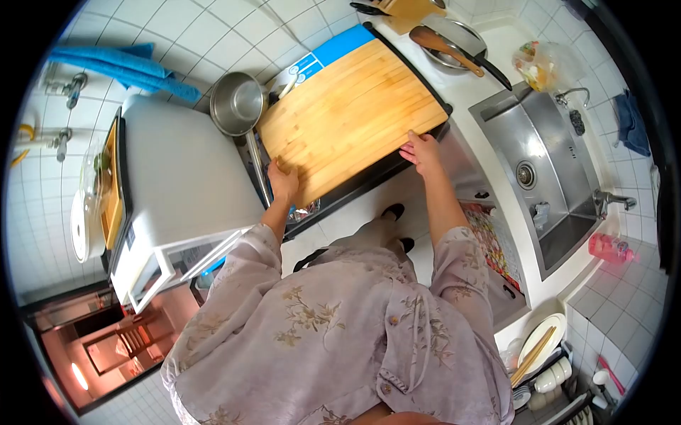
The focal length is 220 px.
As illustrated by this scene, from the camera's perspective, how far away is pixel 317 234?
148.4cm

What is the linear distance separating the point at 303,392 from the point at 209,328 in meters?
0.117

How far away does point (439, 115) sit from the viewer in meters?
0.435

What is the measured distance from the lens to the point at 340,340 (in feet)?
0.601

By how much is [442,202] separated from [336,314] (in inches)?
10.63

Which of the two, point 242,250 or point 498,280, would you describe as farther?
point 498,280

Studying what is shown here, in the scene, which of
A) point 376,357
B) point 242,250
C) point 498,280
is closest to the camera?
point 376,357

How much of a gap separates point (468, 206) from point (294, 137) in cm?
84.5

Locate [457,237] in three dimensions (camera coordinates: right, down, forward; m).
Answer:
(0.190, 0.029, 0.321)

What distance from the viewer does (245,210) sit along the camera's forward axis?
56.6cm

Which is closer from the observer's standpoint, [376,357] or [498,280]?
[376,357]

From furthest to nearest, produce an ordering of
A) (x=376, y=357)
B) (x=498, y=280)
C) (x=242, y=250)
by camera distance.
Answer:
(x=498, y=280) → (x=242, y=250) → (x=376, y=357)

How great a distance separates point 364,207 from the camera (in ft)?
4.200

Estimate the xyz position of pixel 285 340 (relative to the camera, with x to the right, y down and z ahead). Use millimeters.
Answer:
(-50, 109, 170)

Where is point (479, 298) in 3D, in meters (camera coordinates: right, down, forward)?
(0.203, 0.116, 0.260)

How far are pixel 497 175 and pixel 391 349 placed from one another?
1.698ft

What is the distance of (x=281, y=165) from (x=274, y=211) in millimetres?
178

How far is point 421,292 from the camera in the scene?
0.266 metres

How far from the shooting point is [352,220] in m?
1.338

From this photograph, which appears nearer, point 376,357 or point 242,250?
point 376,357

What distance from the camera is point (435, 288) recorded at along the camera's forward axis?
331 millimetres

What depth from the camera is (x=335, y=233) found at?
4.638ft

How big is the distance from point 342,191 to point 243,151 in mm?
447
